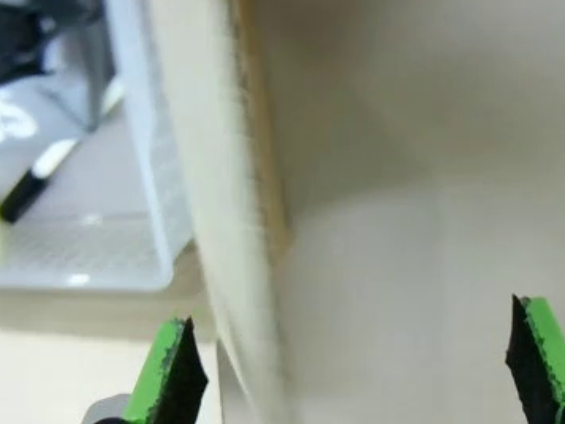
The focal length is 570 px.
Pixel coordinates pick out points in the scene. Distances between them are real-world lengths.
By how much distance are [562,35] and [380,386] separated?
0.695 ft

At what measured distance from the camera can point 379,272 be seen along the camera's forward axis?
29.3cm

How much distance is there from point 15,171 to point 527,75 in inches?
11.45

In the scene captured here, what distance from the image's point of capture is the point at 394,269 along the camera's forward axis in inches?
11.42

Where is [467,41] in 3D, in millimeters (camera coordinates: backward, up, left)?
(-243, 77, -83)

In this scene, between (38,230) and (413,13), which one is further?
(38,230)

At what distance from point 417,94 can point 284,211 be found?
8.9cm

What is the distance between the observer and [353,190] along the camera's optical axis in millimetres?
282

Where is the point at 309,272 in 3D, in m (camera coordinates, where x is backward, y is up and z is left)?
(-0.303, -0.032, -0.014)

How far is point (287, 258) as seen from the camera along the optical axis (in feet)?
0.997

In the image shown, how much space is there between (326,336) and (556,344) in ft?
0.676

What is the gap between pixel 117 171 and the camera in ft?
1.003

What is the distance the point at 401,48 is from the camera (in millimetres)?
252

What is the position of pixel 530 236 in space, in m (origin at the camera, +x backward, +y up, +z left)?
(-0.265, -0.013, -0.122)

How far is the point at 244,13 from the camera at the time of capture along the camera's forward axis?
0.846 feet

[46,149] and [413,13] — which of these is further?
[46,149]

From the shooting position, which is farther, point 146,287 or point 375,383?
point 375,383

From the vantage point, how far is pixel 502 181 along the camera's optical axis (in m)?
0.260

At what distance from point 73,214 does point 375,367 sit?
0.194 m

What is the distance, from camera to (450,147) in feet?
0.859

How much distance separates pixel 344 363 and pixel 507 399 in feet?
0.316
